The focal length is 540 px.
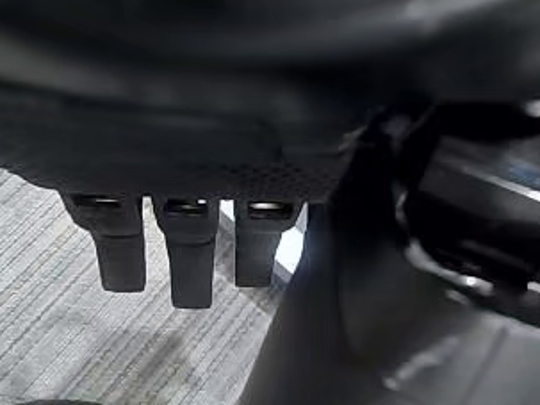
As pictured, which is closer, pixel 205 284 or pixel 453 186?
pixel 453 186

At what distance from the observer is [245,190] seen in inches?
2.93

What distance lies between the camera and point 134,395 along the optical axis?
531 mm

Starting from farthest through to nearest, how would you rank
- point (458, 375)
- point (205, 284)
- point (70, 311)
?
point (70, 311)
point (205, 284)
point (458, 375)

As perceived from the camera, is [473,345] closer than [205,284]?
Yes

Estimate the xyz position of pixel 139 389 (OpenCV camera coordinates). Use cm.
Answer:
(-13.6, 19.4, 53.6)

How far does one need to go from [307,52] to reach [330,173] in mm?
16

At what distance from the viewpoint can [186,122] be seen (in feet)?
0.19

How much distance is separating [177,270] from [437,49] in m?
0.13

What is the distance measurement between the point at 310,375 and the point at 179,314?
531 mm

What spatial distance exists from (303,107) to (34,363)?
21.10 inches

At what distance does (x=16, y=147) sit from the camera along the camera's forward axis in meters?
0.06

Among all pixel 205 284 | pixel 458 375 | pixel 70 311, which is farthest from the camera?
pixel 70 311

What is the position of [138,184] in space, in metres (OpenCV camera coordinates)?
(-0.018, -0.002, 0.074)

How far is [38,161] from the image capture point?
0.07m

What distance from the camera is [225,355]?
579 millimetres

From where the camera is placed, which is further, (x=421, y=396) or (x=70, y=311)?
(x=70, y=311)

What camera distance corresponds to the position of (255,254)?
0.14 meters

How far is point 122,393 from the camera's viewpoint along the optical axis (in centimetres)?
52.7

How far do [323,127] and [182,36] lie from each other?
0.053 ft

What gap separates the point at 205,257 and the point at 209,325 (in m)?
0.44

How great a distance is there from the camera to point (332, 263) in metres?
0.06

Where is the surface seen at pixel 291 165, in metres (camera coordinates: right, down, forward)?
(0.002, -0.004, 0.065)
